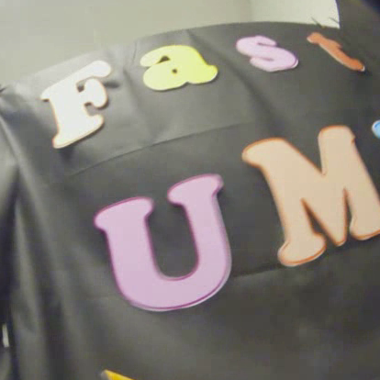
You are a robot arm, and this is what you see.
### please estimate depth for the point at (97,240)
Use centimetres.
The camera sees the point at (97,240) at a depth of 69.9 cm.

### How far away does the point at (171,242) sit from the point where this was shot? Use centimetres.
The point at (171,242) appears at a camera distance of 67.6 cm.

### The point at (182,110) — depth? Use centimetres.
The camera is separated from the point at (182,110) by 85.2 cm.

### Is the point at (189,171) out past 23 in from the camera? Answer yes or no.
yes

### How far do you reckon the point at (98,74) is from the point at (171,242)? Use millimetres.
The direct distance between the point at (98,74) and the point at (171,242) works out to 753 mm.

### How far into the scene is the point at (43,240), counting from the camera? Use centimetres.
The distance from the camera to the point at (43,240) is 68.7 cm.

